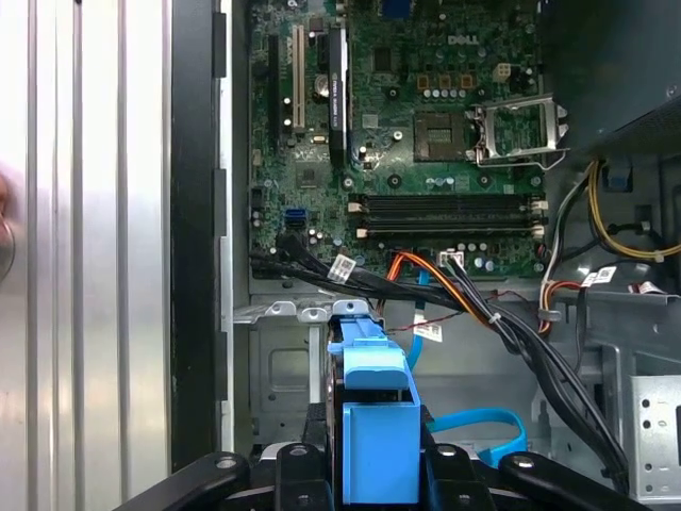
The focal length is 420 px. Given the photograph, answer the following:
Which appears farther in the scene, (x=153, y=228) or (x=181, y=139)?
(x=153, y=228)

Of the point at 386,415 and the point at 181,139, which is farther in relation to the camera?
the point at 181,139

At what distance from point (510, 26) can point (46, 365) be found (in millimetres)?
495

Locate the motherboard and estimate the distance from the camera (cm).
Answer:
(426, 128), 35.1 cm

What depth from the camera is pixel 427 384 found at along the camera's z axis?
362 millimetres

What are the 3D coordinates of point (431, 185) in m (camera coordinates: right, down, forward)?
(0.078, -0.062, 0.351)

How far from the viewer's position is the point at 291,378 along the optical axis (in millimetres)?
359

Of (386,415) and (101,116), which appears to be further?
(101,116)

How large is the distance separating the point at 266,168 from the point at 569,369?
0.873ft

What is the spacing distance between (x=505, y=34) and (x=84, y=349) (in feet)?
1.484

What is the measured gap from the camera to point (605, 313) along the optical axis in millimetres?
271

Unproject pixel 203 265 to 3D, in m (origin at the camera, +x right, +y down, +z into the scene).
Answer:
(-0.061, 0.002, 0.191)

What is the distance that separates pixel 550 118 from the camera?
0.328 meters

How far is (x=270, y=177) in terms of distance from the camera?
35.0 cm

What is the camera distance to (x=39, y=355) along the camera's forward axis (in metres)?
0.362

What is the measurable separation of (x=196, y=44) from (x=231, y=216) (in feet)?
0.269

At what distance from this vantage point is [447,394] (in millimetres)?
361

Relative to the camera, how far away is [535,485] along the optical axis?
10.0 centimetres
